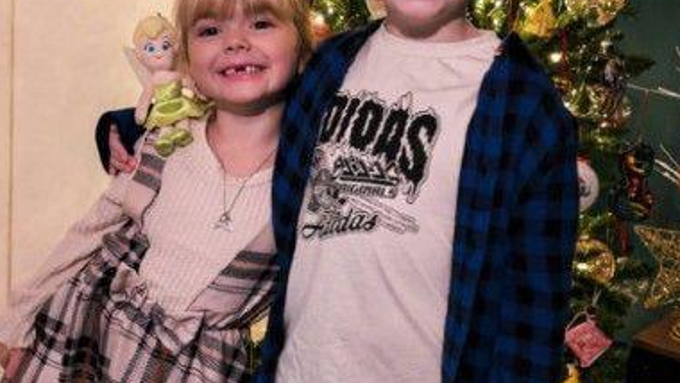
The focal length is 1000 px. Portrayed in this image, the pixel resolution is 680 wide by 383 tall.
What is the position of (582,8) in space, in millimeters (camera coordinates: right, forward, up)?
(511, 2108, 386)

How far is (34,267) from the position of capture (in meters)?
2.75

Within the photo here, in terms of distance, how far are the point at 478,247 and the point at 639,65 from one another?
100cm

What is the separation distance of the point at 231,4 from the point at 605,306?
1109 mm

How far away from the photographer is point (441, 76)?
143cm

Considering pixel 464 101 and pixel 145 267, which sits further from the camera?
pixel 145 267

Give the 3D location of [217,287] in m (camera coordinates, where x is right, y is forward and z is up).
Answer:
(-0.20, 1.66, -0.16)

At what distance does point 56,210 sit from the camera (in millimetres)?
2827

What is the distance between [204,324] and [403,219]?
18.2 inches

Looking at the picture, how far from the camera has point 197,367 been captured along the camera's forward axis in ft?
5.45

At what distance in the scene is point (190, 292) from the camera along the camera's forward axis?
5.48 ft

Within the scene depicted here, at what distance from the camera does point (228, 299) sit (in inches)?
65.8

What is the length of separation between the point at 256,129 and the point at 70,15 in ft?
4.23

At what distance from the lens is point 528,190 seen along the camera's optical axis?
1391 millimetres

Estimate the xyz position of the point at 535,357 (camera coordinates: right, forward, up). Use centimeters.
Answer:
(27, 138, -23)

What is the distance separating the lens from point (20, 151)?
2.71m

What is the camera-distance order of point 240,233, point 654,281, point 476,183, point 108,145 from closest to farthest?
1. point 476,183
2. point 240,233
3. point 108,145
4. point 654,281

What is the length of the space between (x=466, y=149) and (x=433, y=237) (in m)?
0.13

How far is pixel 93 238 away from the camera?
1.80 m

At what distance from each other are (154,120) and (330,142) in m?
0.44

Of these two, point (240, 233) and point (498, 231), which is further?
point (240, 233)

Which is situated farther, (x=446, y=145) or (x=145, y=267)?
(x=145, y=267)

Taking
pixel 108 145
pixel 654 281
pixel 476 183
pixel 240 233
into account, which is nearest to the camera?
pixel 476 183
